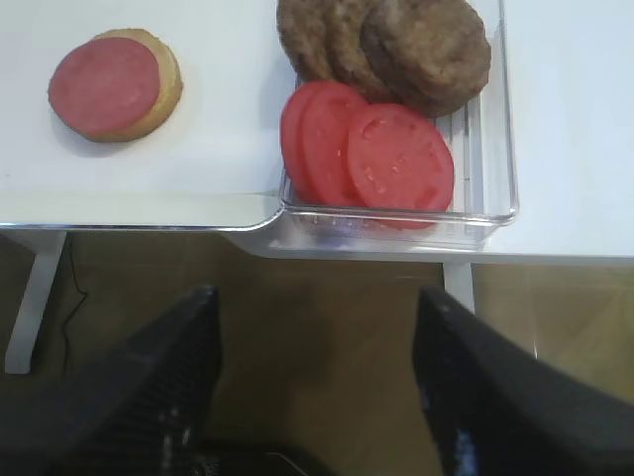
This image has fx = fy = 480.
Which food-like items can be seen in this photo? Brown patties, red tomato-like slices, a bun-like piece
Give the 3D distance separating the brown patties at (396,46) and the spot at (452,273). Around 863mm
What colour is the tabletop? The tabletop is white.
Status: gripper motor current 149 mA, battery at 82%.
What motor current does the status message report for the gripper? The gripper motor current is 149 mA.
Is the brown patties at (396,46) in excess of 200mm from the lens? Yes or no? Yes
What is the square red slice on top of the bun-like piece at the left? The slice there is round, not square.
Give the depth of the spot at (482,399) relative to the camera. Around 80mm
